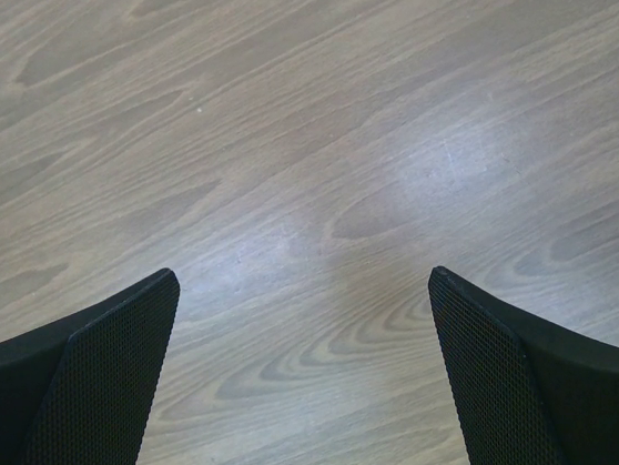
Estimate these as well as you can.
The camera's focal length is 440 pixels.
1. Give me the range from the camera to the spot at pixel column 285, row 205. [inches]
Depth: 11.7 inches.
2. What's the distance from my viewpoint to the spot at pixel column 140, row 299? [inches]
4.9 inches or so.
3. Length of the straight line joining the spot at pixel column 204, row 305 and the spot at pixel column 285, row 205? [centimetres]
Close to 9.0 centimetres.
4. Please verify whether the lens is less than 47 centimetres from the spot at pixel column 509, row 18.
Yes
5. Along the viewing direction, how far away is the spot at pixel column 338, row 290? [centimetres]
Approximately 28.8 centimetres.
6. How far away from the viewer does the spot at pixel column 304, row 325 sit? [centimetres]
29.2 centimetres or so.
